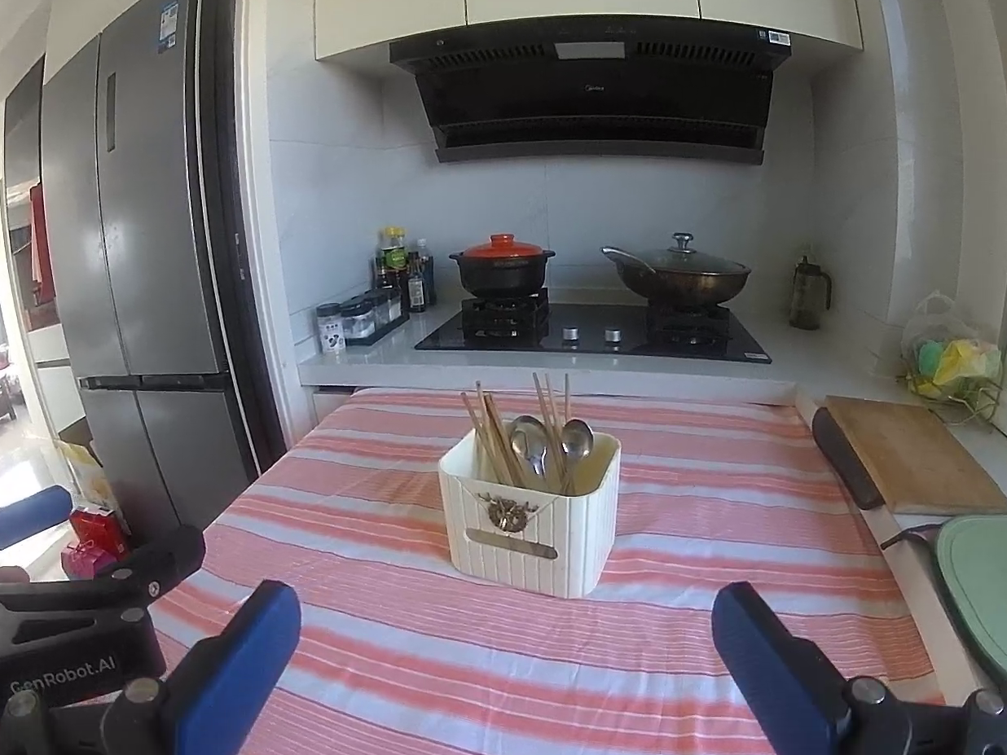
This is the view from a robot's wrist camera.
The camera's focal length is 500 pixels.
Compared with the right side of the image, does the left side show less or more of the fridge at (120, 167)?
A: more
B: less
A
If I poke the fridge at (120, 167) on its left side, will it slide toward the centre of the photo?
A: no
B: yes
B
